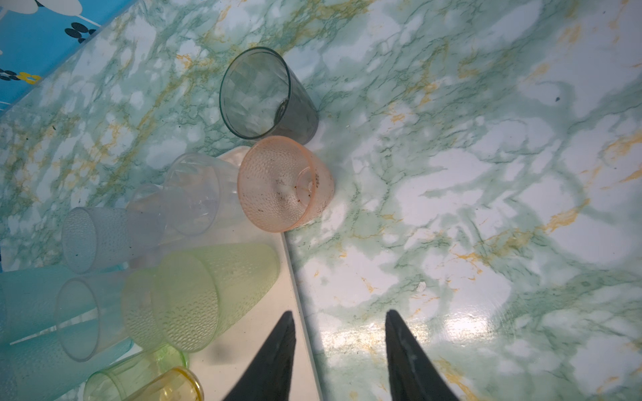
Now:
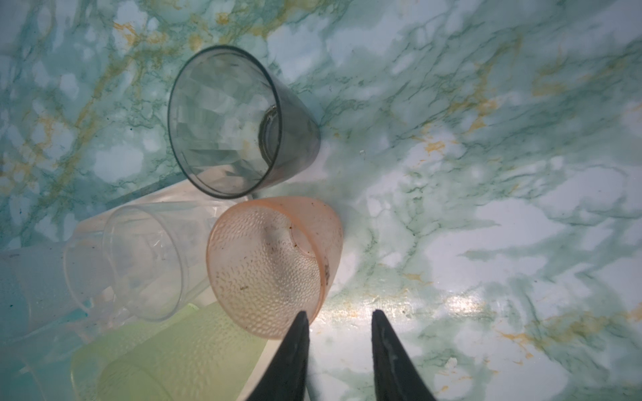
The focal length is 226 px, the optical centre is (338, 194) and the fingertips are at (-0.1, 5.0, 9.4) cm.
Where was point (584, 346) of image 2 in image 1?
[518, 257]
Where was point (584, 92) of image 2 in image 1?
[491, 72]
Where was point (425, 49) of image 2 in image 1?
[387, 55]
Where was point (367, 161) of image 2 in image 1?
[351, 132]
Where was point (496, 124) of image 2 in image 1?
[437, 99]
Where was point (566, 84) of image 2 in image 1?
[479, 68]
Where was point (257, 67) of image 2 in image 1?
[277, 57]
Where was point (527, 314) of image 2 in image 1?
[474, 236]
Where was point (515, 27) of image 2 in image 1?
[443, 37]
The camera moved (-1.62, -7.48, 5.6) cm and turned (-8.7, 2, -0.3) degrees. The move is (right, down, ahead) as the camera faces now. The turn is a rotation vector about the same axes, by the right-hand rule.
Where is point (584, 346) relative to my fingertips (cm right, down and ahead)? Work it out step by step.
Match in image 1: (518, 257)
Lens distortion: small
Without the rotation = (518, 257) rotated by (8.7, -2, 0.3) degrees = (500, 221)
Shift in y = 221 − 346 = -125 px
Pixels from centre = 221 − 194 = 27 px
Depth = (focal length × move down − pixels from centre × move ahead) ÷ shift = (226 × (-7.48) − 27 × 5.6) ÷ (-125) = (-1690.48 − 151.2) ÷ (-125) = -1841.68 ÷ (-125) = 14.7 cm
Right of the camera ≈ 16.1 cm
Down from the camera ≈ 9.4 cm
Offset = (right, down, depth) − fingertips = (16.1, 9.4, 14.7) − (-0.1, 5.0, 9.4) = (16.2, 4.4, 5.3) cm
Between the fingers? no
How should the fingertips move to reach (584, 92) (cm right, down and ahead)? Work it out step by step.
Match in image 1: (491, 72)
Lens distortion: small
Without the rotation = (491, 72) rotated by (8.7, -2, 0.3) degrees = (495, 28)
Shift in x = 495 − 584 = -89 px
Pixels from centre = 495 − 338 = 157 px
Depth = (focal length × move right − pixels from centre × move ahead) ÷ shift = (226 × (-1.62) − 157 × 5.6) ÷ (-89) = (-366.12 − 879.2) ÷ (-89) = -1245.32 ÷ (-89) = 14.0 cm
Right of the camera ≈ 15.3 cm
Down from the camera ≈ -6.0 cm
Offset = (right, down, depth) − fingertips = (15.3, -6.0, 14.0) − (-0.1, 5.0, 9.4) = (15.4, -11.0, 4.6) cm
Between the fingers? no
